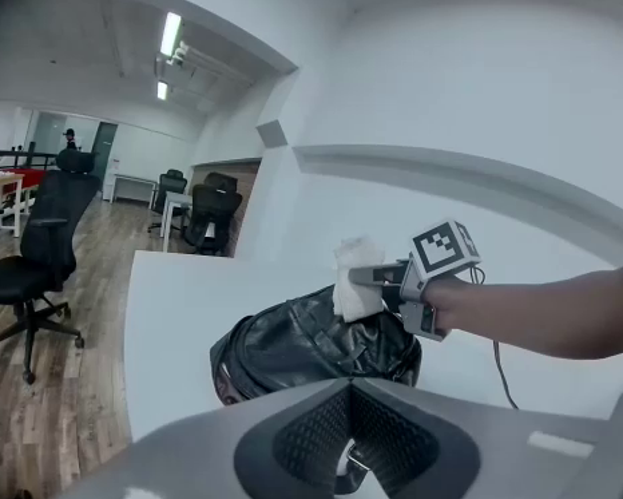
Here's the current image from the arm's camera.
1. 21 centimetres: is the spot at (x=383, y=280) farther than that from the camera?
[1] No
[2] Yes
2
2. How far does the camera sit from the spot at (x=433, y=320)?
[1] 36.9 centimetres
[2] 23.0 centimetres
2
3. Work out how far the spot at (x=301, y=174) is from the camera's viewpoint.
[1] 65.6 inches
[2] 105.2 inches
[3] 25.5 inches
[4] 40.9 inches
1
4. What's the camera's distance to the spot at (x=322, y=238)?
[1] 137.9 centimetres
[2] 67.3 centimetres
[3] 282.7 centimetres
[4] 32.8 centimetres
1
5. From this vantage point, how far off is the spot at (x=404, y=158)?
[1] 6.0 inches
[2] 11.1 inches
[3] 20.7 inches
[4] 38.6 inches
4
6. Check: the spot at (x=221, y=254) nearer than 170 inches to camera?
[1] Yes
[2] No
1
